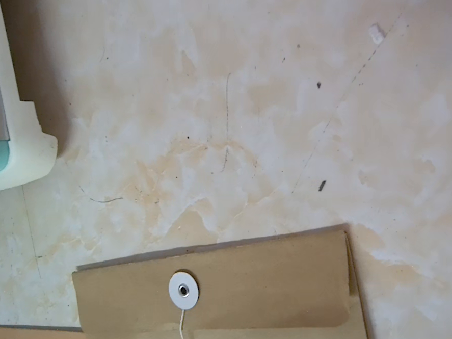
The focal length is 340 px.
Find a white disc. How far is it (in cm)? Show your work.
Position in the image: (183, 287)
Opposite edges: (175, 273), (192, 307)
Size in pixels = sqrt((192 - 175)**2 + (307 - 273)**2) = 38 px
Real size ~ 2.5 cm
Depth = focal length * real size / size in pixels = 340 * 2.5 / 38 = 22.4 cm
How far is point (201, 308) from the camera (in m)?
0.238
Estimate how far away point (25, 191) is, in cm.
30.4
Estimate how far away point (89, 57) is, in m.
0.247
